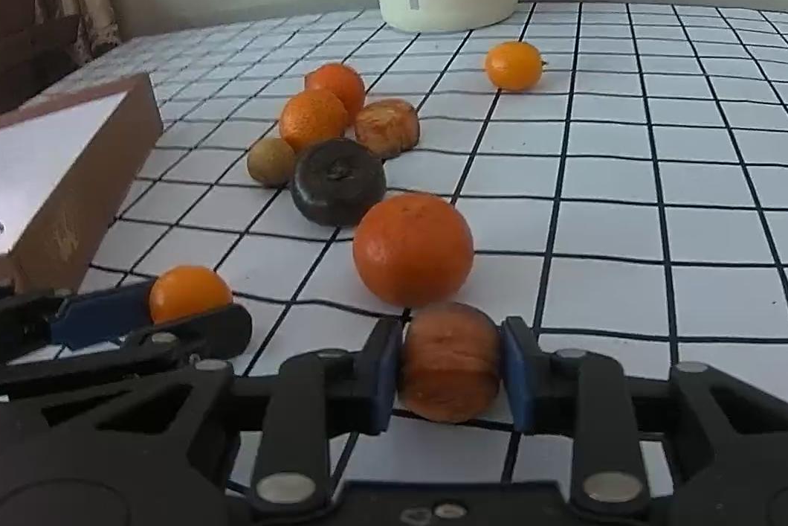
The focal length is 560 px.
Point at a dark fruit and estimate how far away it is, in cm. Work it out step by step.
Location: (338, 178)
Endpoints: (291, 182), (385, 182)
Span in pixels = 385 - 291 = 94 px
Physical span ≈ 4.2 cm
Distance from the camera = focal length · physical span / span in pixels = 560 · 4.2 / 94 = 25.0 cm
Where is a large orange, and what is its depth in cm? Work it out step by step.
Location: (412, 242)
Endpoints: (355, 264), (471, 234)
Span in pixels = √((471 - 355)² + (264 - 234)²) = 120 px
Physical span ≈ 4.1 cm
Distance from the camera = focal length · physical span / span in pixels = 560 · 4.1 / 120 = 19.1 cm
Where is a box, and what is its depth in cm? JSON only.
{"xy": [16, 199], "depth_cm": 30.5}
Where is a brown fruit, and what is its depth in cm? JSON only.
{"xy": [450, 350], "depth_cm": 12.1}
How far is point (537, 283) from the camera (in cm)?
20.3
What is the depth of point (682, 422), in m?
0.078
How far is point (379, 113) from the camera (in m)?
0.292
